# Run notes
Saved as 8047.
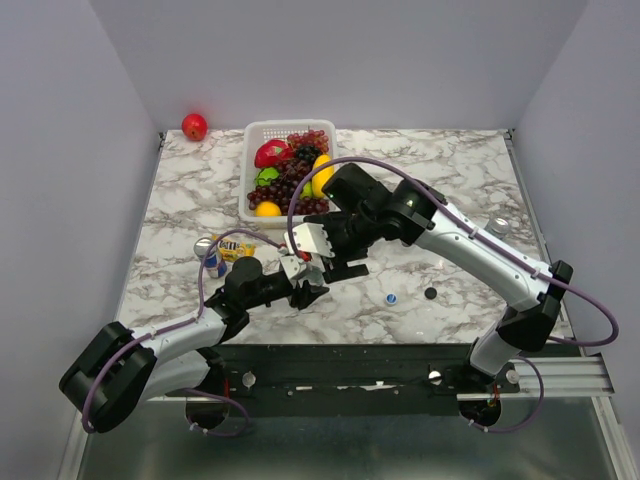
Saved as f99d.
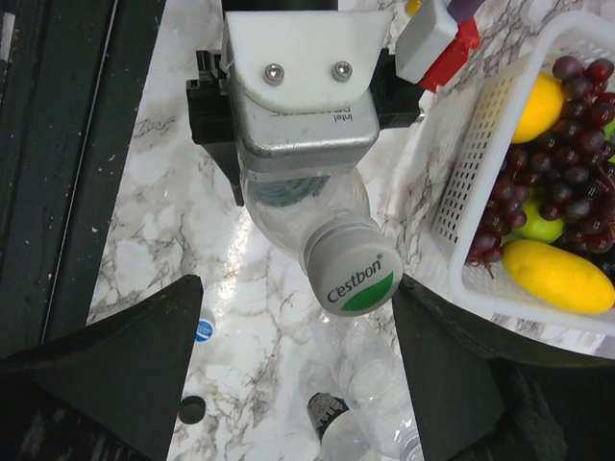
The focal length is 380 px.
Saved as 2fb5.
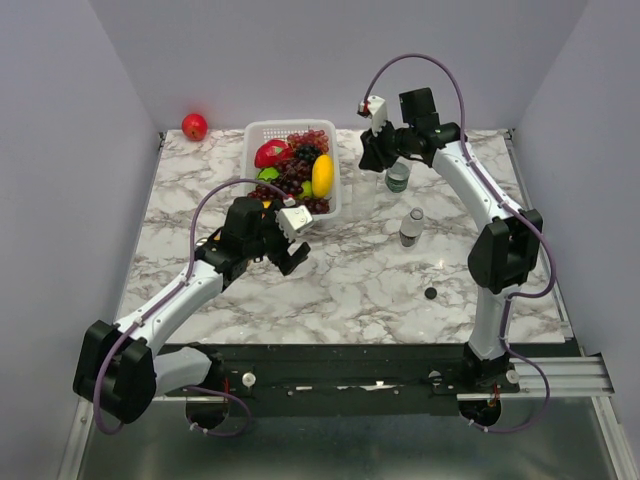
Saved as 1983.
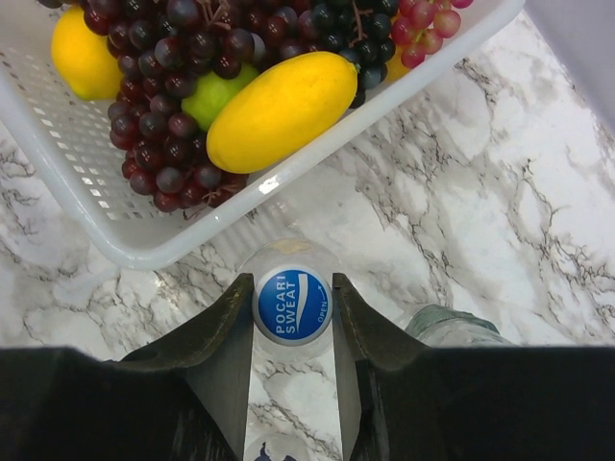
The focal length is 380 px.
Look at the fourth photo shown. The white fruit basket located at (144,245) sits 0.252 m from the camera.
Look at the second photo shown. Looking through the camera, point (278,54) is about 0.106 m away.
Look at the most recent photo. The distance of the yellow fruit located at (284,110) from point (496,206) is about 0.224 m.
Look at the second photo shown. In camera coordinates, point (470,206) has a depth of 0.325 m.
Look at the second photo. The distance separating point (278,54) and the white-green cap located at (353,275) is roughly 0.071 m.
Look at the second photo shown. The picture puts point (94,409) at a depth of 0.075 m.
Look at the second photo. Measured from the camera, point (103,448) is 0.079 m away.
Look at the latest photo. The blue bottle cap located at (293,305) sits 0.129 m from the camera.
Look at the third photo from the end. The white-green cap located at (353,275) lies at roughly 0.124 m from the camera.
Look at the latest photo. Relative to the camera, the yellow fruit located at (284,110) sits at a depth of 0.239 m.
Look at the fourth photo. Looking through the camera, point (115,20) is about 0.264 m away.
